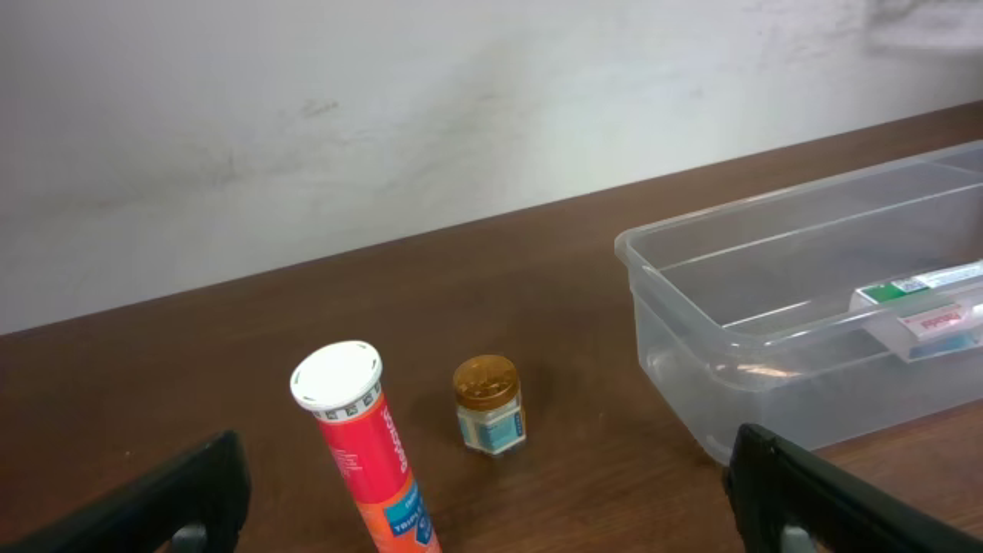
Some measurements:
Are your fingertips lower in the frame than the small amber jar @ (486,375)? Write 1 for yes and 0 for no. 1
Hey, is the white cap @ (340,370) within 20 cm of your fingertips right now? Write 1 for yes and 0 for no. 1
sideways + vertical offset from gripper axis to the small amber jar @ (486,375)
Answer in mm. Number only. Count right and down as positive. (-4, 109)
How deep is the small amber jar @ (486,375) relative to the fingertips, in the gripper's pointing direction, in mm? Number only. 168
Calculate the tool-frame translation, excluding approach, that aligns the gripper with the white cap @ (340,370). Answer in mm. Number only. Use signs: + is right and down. (-54, 36)
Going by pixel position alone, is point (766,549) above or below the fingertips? below
